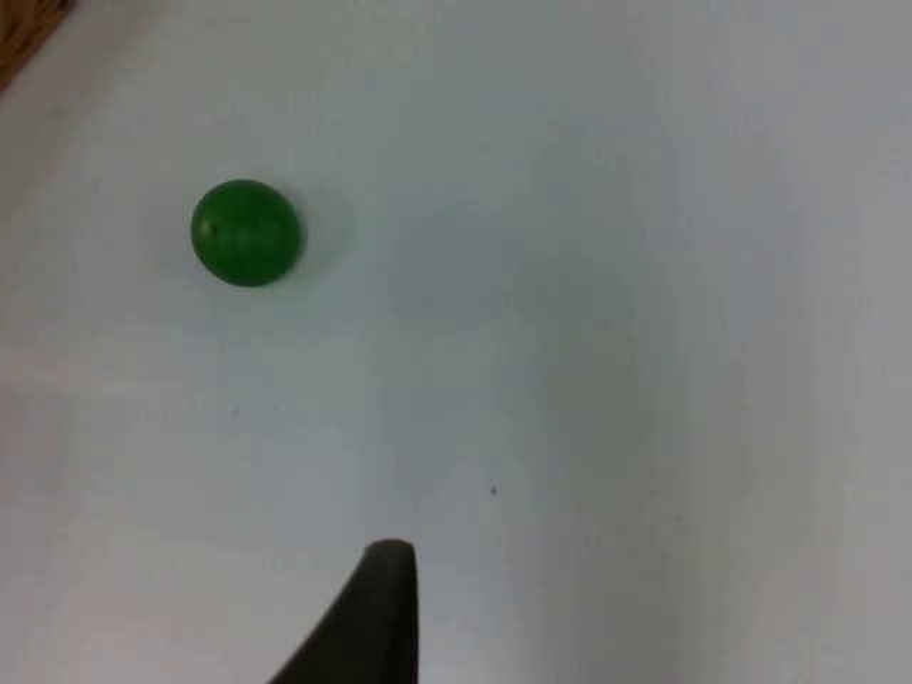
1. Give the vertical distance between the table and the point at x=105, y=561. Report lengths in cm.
0.0cm
